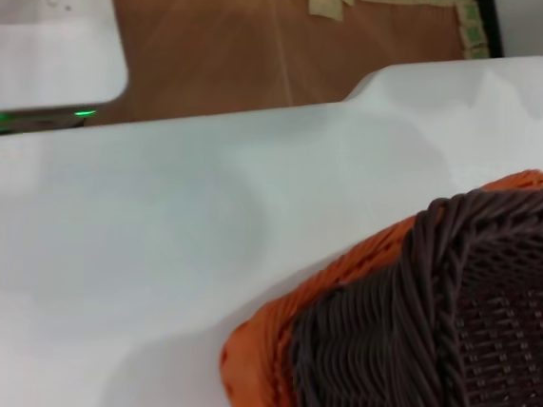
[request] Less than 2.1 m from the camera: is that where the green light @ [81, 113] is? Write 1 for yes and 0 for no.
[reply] 1
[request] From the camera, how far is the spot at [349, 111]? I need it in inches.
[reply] 17.1 in
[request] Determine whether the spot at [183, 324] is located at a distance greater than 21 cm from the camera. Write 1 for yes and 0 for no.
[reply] 1
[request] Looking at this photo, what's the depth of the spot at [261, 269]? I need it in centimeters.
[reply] 37.9 cm
